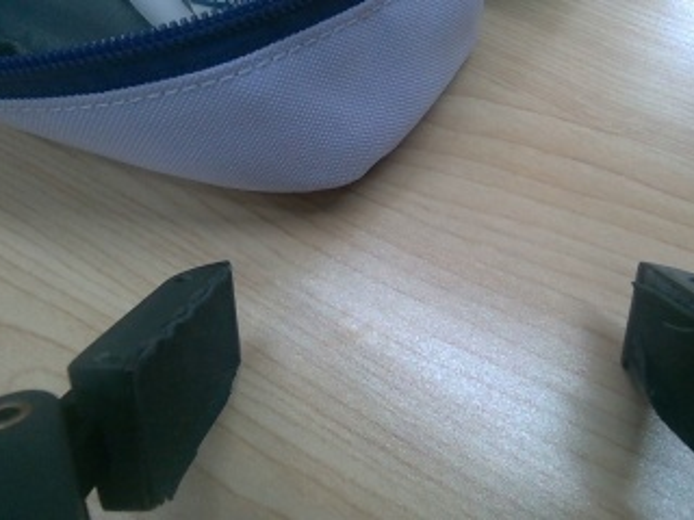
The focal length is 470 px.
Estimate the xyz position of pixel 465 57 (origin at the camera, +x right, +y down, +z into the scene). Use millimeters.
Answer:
(33, -57, 128)

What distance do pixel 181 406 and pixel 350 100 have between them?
6.6 centimetres

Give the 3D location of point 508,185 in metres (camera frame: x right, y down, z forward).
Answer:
(0.042, -0.019, 0.118)

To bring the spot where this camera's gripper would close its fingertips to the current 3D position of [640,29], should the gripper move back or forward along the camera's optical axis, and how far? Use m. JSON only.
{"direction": "forward", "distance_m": 0.032}

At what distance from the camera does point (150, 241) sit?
0.119m

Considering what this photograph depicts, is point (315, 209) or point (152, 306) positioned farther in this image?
point (315, 209)

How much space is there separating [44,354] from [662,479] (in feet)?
0.422

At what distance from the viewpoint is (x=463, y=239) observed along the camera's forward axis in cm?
11.2

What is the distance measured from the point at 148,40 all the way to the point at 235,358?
0.061m

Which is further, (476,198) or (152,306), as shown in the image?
(476,198)

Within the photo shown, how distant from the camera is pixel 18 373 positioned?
106 mm

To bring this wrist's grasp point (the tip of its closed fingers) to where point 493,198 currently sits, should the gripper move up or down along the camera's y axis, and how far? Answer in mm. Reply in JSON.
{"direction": "up", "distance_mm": 22}

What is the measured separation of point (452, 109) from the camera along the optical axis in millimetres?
133

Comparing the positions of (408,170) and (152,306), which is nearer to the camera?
(152,306)

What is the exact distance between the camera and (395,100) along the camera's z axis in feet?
0.345

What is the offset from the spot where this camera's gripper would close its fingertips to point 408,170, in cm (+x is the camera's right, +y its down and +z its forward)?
(-0.3, -3.0, 1.2)

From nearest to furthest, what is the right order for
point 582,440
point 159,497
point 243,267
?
point 159,497 < point 582,440 < point 243,267

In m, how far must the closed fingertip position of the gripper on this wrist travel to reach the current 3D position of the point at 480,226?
0.020

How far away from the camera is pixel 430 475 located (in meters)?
0.088

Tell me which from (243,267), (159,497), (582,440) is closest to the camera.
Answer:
(159,497)

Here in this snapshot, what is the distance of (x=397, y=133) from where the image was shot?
0.361 feet

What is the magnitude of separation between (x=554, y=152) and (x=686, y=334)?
0.224 feet

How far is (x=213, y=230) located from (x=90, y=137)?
0.106 ft

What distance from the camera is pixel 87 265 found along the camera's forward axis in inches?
4.64

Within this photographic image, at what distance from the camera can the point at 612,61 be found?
13.7 cm

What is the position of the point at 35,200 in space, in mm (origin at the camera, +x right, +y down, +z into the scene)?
(-80, -15, 129)

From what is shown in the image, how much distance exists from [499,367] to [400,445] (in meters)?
0.026
